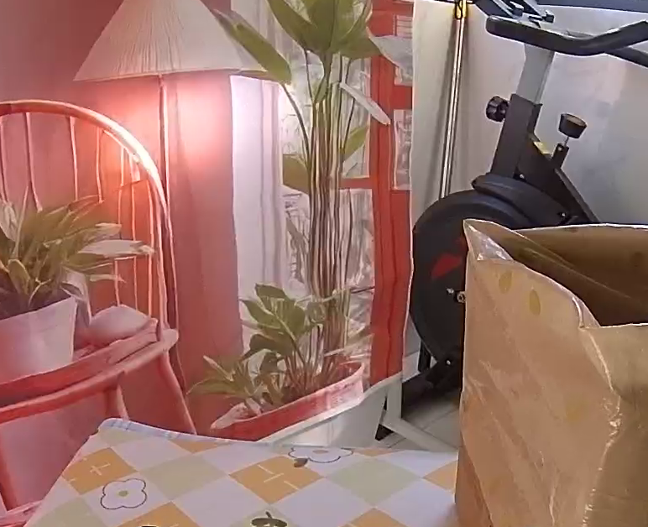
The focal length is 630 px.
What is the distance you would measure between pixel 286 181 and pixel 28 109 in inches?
16.21

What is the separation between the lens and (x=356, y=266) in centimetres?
109.7

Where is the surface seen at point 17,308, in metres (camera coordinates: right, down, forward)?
(-0.369, 0.041, 0.694)

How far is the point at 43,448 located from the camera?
0.747 meters

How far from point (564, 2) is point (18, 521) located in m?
1.602

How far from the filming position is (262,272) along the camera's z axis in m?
0.958

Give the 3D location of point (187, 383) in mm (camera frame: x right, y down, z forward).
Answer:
(-202, 172, 900)

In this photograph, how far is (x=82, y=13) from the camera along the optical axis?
66.7cm

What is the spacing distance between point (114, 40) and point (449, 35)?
111.1 centimetres

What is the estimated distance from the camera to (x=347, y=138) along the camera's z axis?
1.017m

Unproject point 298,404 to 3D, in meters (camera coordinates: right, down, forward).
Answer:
(-0.045, 0.242, 1.066)

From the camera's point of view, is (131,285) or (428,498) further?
(131,285)

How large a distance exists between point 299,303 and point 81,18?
22.20 inches

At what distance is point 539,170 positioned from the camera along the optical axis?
1216 millimetres

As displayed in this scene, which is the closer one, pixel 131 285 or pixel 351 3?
pixel 131 285

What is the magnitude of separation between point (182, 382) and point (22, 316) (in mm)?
276

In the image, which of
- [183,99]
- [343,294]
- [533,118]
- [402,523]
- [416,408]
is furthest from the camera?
[416,408]

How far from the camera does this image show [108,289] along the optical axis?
2.553 ft

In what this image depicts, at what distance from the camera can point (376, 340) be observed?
117.1cm

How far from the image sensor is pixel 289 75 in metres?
0.904

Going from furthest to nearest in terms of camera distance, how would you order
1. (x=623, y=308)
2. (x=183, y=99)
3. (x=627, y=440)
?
(x=183, y=99) > (x=623, y=308) > (x=627, y=440)

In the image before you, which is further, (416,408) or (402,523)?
(416,408)

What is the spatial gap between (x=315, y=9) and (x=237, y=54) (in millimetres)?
159
